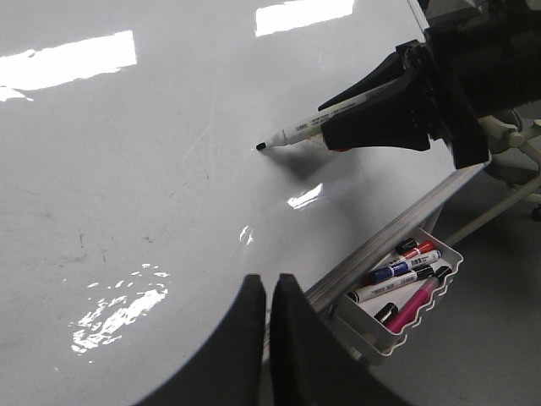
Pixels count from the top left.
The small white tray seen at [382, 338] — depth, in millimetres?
about 445 millimetres
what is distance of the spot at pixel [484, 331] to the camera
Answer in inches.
about 51.0 inches
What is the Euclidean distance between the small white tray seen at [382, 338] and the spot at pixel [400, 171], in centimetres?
about 18.2 centimetres
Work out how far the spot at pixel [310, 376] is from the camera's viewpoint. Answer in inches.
about 2.7 inches
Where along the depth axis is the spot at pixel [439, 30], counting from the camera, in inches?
about 10.3 inches
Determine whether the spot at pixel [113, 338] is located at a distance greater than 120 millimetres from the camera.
yes
